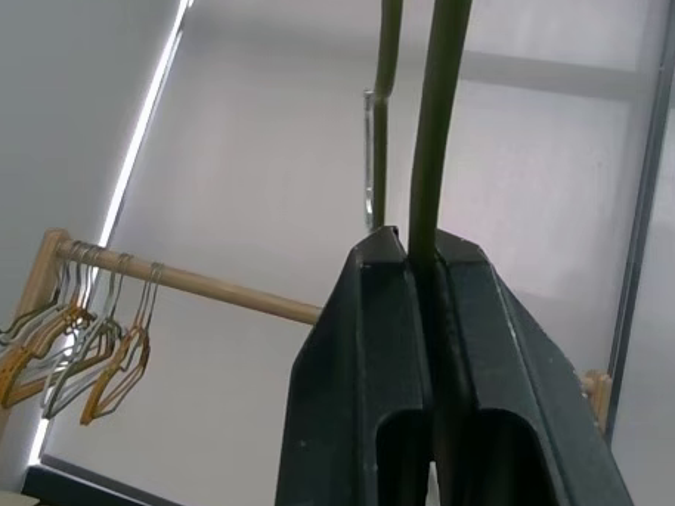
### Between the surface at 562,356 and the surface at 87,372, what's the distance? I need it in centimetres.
78.1

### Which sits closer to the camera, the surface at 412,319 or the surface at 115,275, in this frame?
surface at 412,319

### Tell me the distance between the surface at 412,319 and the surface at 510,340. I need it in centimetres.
1.2

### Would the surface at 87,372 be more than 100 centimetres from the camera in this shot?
no

